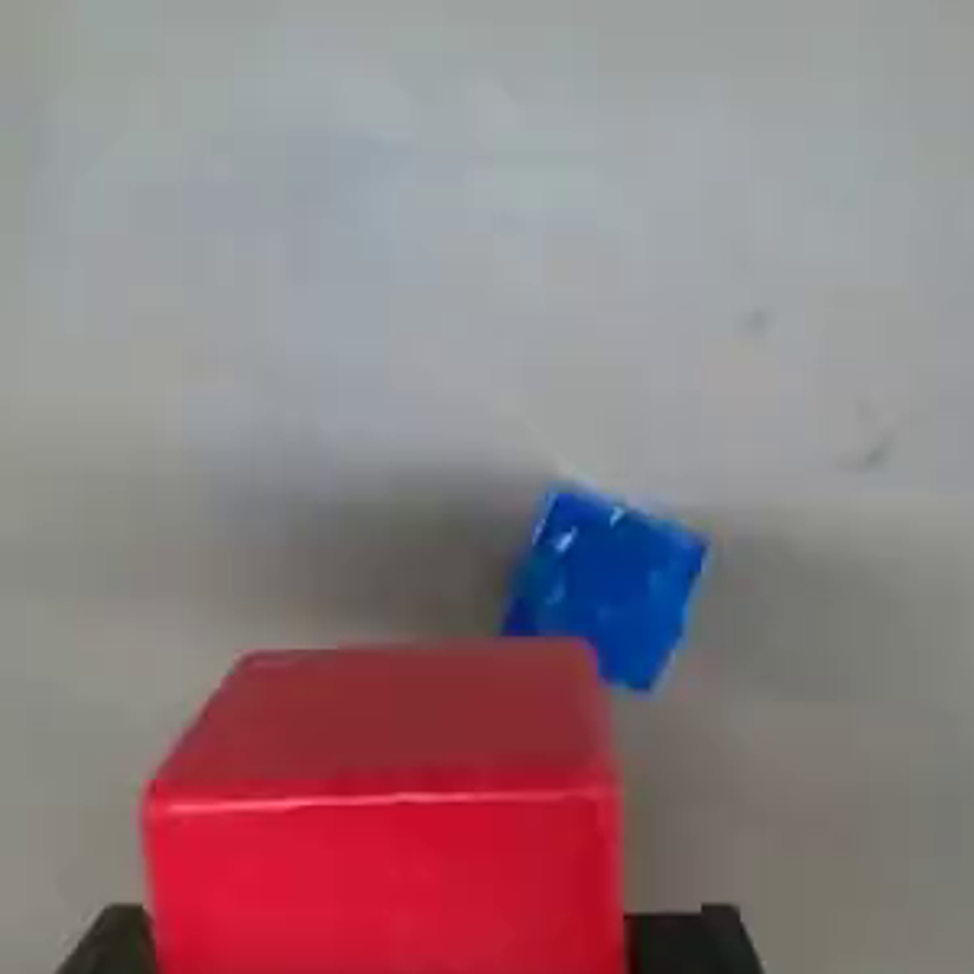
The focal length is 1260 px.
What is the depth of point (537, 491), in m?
0.264
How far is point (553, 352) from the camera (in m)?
0.260
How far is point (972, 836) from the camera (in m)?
0.273
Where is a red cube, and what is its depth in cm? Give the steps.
Pixel: (381, 836)
Edges: (158, 928), (618, 908)
Span in the image = sqrt((618 - 158)^2 + (928 - 908)^2) = 460 px
True span ≈ 4.3 cm
Distance from the camera = focal length * true span / span in the image = 1260 * 4.3 / 460 = 11.8 cm
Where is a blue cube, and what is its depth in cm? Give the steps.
Pixel: (605, 576)
Edges: (527, 553), (683, 618)
Span in the image = sqrt((683 - 527)^2 + (618 - 553)^2) = 169 px
True span ≈ 3.1 cm
Distance from the camera = focal length * true span / span in the image = 1260 * 3.1 / 169 = 23.1 cm
